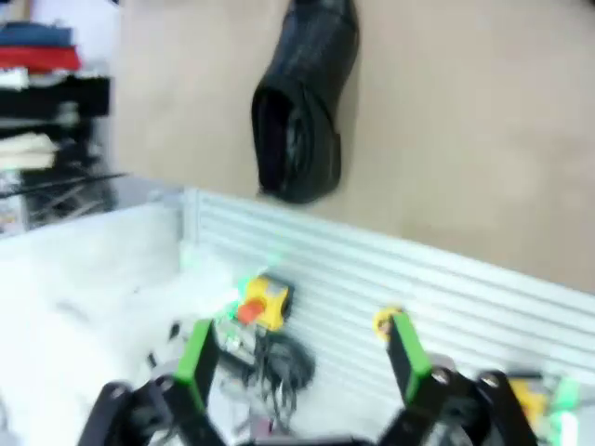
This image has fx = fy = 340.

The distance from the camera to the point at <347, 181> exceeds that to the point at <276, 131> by 0.065 metres.
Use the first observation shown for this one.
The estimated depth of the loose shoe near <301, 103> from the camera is 0.276 metres.
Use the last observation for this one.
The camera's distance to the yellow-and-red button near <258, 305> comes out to 0.588 metres.
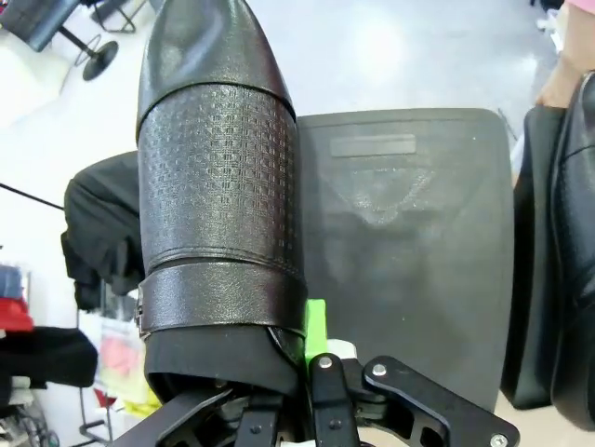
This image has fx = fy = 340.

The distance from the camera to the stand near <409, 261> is 0.233 metres.
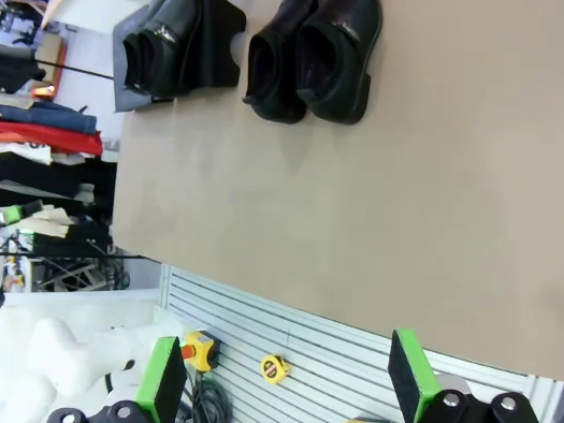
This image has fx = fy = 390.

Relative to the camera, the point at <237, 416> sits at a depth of 0.873 metres.
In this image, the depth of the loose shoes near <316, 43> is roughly 0.507 metres.
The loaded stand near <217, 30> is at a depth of 0.680 metres.
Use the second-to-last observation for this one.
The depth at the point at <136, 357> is 1.170 metres.
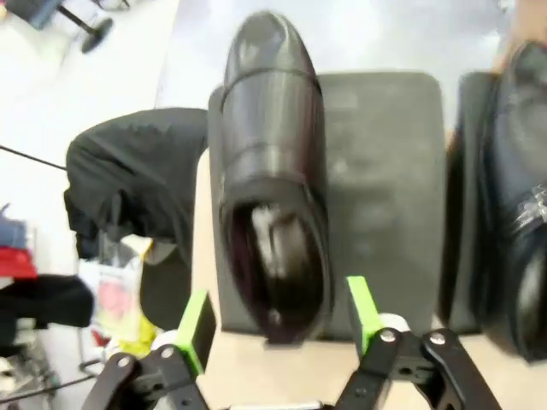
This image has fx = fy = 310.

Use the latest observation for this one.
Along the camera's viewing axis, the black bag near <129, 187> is 0.718 metres out.
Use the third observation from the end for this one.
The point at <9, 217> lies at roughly 1.992 metres from the camera.
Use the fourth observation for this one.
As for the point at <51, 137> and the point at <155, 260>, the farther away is the point at <51, 137>.
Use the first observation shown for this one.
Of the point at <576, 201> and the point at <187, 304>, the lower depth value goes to the point at <576, 201>.
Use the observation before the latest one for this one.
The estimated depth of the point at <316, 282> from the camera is 0.577 metres.
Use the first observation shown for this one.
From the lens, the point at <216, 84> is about 0.435 metres away.
